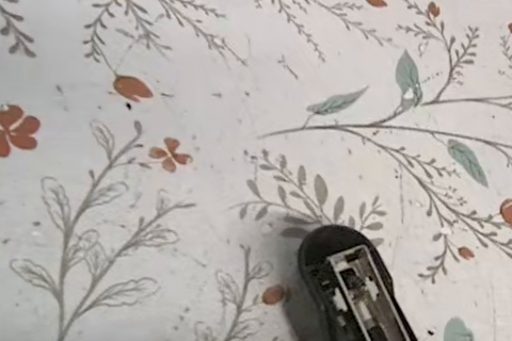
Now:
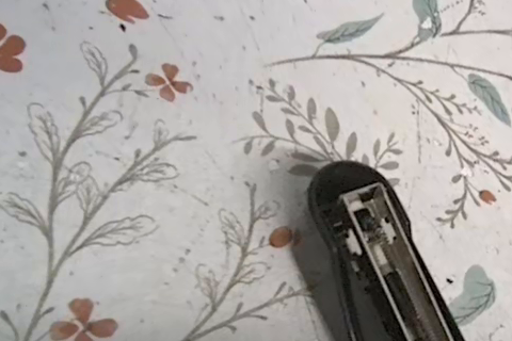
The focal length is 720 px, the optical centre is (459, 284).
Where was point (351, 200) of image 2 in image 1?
[337, 261]
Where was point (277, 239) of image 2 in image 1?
[270, 296]
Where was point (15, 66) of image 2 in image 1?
[30, 144]
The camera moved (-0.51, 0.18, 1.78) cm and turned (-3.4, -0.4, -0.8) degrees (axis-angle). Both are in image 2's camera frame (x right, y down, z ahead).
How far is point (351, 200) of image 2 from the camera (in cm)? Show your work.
In image 1: (337, 261)
Lens distortion: small, but non-square pixels can throw off triangulation
Estimated depth ≈ 19.6 cm
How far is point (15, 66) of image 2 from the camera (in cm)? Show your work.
In image 1: (30, 144)
Lens distortion: small, but non-square pixels can throw off triangulation
Estimated depth ≈ 20.0 cm
